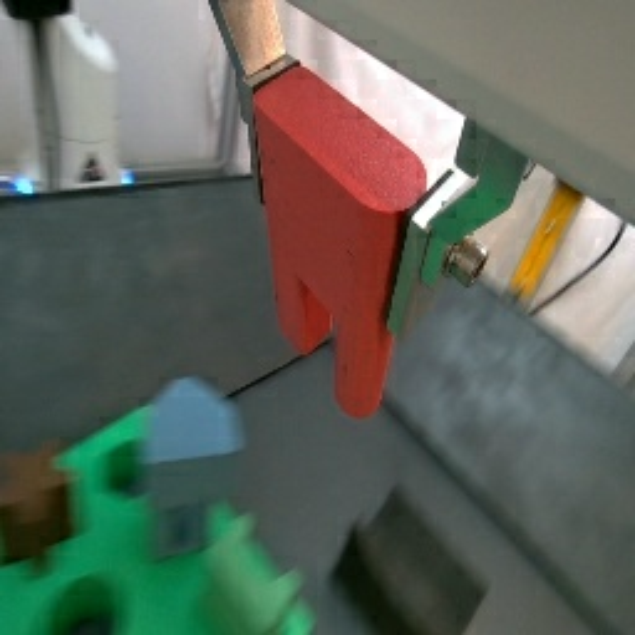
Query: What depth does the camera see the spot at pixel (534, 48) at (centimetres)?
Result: Around 7.6 centimetres
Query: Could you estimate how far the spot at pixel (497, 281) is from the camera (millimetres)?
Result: Around 659 millimetres
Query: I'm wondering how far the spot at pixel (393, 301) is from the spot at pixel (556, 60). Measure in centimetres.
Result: Around 10.2 centimetres
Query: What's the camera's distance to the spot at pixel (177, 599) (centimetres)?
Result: Around 29.6 centimetres
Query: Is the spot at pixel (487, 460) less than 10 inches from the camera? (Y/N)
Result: N
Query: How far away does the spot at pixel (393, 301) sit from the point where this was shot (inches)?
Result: Around 6.7 inches
